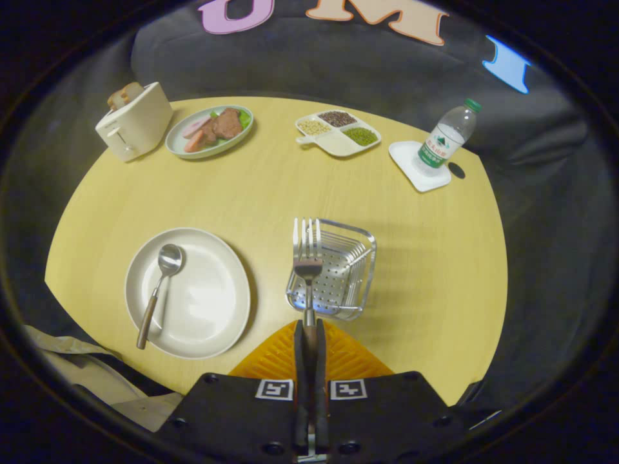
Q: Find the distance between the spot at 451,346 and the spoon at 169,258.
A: About 515mm.
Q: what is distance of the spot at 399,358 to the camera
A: About 258mm.
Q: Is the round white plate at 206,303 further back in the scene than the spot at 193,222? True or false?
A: False.
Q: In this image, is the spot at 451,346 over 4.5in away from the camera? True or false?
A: True.
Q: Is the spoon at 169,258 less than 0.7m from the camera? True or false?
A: True.
